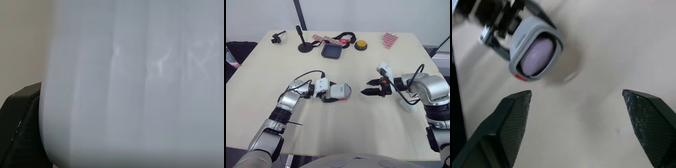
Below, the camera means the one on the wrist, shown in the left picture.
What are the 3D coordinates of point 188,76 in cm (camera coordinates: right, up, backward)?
(1.6, 0.2, -6.3)

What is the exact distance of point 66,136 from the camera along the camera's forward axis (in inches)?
2.52

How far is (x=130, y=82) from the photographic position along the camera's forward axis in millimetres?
64

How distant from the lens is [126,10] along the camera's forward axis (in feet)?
0.222

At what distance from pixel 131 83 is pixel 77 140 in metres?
0.017

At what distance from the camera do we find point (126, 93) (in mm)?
63

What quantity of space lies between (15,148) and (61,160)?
0.010 metres

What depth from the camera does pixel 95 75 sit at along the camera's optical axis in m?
0.065

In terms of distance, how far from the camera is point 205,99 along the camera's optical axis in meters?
0.061

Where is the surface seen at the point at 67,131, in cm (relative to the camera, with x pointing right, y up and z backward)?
(-0.9, -1.0, -6.4)

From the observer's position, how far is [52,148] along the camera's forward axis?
67 mm

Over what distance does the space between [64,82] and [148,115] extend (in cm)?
2.0

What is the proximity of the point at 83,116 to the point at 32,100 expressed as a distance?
0.067 feet

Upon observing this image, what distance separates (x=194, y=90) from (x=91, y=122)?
0.023 m

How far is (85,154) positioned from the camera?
0.063 meters

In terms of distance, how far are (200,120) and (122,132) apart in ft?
0.054

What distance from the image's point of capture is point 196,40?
0.064 meters

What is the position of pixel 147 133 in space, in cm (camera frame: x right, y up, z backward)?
(0.7, -1.0, -6.1)
